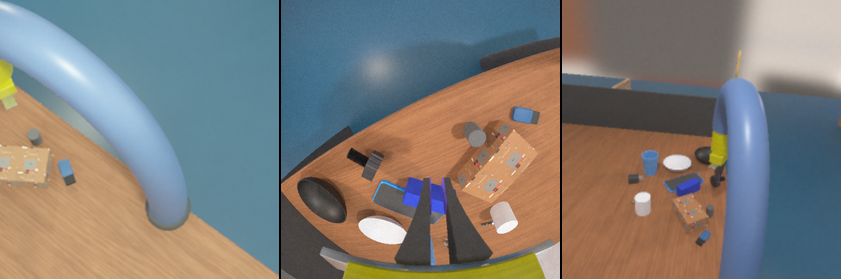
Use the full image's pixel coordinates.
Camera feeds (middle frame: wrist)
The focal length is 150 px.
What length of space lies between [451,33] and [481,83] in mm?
678

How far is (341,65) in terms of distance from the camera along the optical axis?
74.9 cm

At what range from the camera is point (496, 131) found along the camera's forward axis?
207mm

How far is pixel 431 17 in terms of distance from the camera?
0.622m

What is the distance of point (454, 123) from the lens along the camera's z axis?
21.9cm

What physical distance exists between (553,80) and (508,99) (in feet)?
0.349

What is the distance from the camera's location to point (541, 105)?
7.62 inches

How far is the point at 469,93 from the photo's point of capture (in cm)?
19.9

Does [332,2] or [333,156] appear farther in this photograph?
[332,2]

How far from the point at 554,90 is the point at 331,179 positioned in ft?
1.571

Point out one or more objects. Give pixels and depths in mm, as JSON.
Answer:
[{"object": "bowl", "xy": [383, 229], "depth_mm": 340}, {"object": "block", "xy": [416, 191], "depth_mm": 234}, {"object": "phone", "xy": [394, 199], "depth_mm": 280}, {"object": "box", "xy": [496, 163], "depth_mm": 192}, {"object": "cylinder", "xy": [474, 134], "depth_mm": 185}, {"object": "bolt", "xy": [362, 160], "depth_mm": 222}]

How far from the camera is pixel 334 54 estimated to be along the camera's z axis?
72.0 centimetres

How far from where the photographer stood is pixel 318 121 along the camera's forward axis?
2.971 feet

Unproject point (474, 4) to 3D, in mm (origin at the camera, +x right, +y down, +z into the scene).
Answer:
(293, -768, 558)

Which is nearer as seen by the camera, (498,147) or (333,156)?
(498,147)

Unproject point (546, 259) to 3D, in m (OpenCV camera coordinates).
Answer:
(0.695, 0.696, 0.424)

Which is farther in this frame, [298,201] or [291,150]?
[291,150]

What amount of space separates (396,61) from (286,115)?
105.0 centimetres
